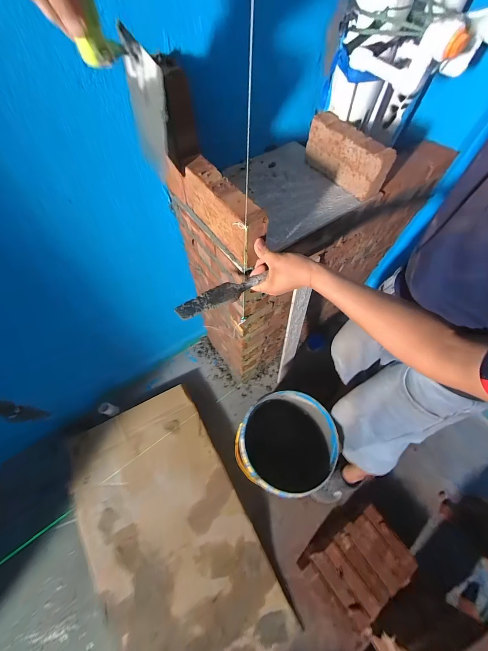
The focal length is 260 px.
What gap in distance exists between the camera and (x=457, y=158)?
777 millimetres

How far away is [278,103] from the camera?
0.651 meters

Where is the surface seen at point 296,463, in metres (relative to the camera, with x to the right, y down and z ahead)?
(0.189, 0.491, 0.910)

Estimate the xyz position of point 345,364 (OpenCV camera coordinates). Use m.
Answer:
(0.364, 0.139, 0.919)

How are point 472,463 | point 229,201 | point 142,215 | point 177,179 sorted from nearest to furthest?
point 229,201 < point 177,179 < point 142,215 < point 472,463

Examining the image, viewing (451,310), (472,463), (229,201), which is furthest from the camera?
(472,463)

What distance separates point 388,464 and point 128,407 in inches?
39.51

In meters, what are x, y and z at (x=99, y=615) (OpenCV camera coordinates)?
(-0.524, 1.047, 0.924)

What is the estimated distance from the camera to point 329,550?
88.3 centimetres

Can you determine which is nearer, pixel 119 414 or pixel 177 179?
pixel 177 179

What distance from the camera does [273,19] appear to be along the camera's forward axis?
525mm

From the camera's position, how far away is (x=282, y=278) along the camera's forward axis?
0.445m

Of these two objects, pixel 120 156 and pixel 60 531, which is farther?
pixel 60 531

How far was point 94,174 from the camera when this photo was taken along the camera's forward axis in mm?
695

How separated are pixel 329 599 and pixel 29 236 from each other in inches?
54.97

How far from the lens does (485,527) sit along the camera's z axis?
972mm

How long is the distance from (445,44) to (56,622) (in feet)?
6.016

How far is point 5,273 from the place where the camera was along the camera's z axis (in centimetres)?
68.2

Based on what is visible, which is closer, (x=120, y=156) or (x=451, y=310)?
(x=451, y=310)

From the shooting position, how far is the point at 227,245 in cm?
50.8

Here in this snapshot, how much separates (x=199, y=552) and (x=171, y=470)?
0.971 ft

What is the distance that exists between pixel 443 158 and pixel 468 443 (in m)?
1.185

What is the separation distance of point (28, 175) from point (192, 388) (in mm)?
943
